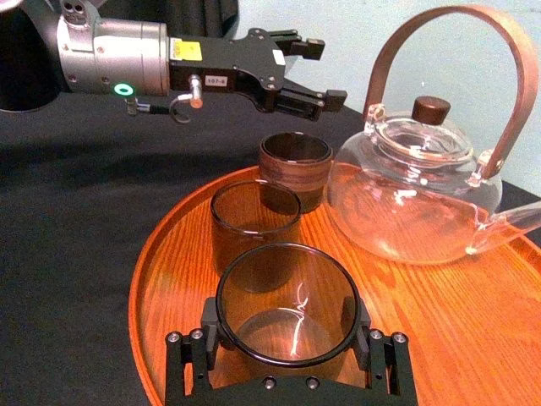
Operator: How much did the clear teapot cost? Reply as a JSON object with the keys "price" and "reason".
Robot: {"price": null, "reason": "I can't tell what the teapot cost from the photo."}
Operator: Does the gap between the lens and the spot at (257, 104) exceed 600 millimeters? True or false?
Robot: False
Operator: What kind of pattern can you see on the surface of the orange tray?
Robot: The orange tray has a streaky wood-grain pattern.
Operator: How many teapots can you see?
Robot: There is one teapot.
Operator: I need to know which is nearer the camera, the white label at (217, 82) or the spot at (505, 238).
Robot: spot at (505, 238)
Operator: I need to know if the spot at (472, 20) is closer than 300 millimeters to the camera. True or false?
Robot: False
